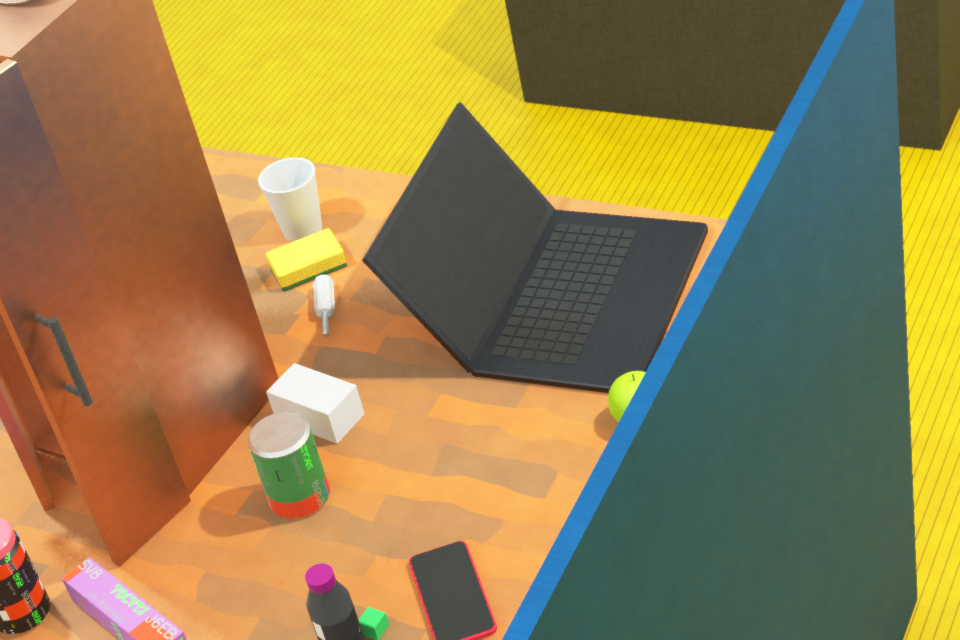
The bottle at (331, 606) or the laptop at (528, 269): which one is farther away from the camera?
laptop
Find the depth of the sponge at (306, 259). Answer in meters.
2.55
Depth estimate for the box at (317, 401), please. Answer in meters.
2.29
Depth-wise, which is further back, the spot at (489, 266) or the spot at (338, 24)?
spot at (338, 24)
